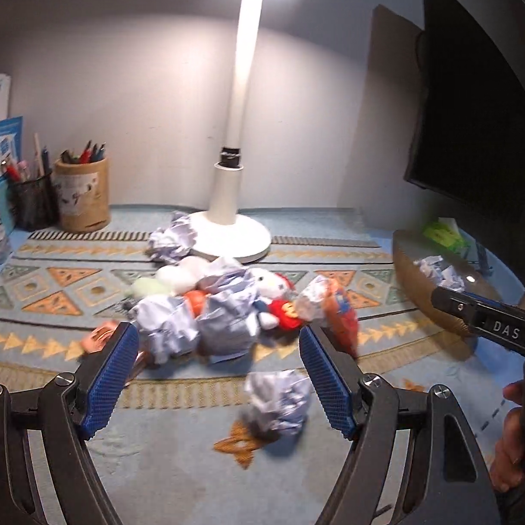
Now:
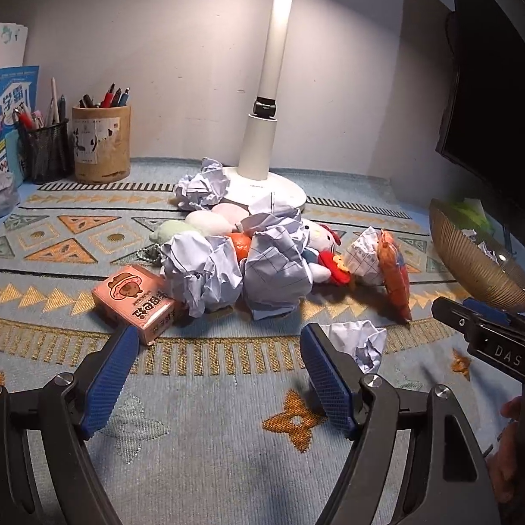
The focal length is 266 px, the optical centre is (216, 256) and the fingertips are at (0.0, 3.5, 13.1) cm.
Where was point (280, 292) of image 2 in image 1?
[230, 342]
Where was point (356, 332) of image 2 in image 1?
[282, 380]
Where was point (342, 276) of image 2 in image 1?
[290, 322]
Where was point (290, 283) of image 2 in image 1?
[237, 336]
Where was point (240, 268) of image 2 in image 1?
[196, 324]
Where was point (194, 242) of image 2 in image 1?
[156, 306]
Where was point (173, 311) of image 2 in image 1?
[144, 358]
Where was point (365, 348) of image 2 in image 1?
[290, 392]
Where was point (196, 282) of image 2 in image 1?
[159, 338]
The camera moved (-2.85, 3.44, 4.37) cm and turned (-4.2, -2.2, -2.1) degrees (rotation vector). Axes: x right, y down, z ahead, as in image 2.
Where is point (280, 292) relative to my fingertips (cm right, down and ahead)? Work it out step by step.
Match in image 1: (230, 342)
Lens distortion: small
Corrected for the turn = (230, 342) rotated by (4.2, 2.2, 2.1) degrees = (237, 322)
Parallax in x = 237 - 280 = -43 px
Pixels from centre = 237 - 216 = 21 px
Depth = (focal length * move right - pixels from centre * move ahead) / parallax = (266 * (-2.85) - 21 * 4.37) / (-43) = (-758.1 - 91.77) / (-43) = -849.87 / (-43) = 19.8 cm
Right of the camera = (x - centre x) * depth / focal length = (280 - 216) * 19.8 / 266 = 4.8 cm
Down from the camera = (y - centre y) * depth / focal length = (292 - 256) * 19.8 / 266 = 2.7 cm
Offset = (right, down, depth) - fingertips = (4.8, 2.7, 19.8) - (0.0, 3.5, 13.1) = (4.8, -0.8, 6.7) cm
Between the fingers? no
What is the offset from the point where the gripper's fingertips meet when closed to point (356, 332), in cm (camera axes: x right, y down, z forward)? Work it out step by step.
Match in image 1: (282, 380)
Lens distortion: too large to triangulate
Estimated depth ≈ 13.2 cm
Right of the camera ≈ 8.0 cm
Down from the camera ≈ 4.3 cm
Offset = (right, down, depth) - fingertips = (8.0, 4.3, 13.2) - (0.0, 3.5, 13.1) = (8.0, 0.8, 0.1) cm
Between the fingers? no
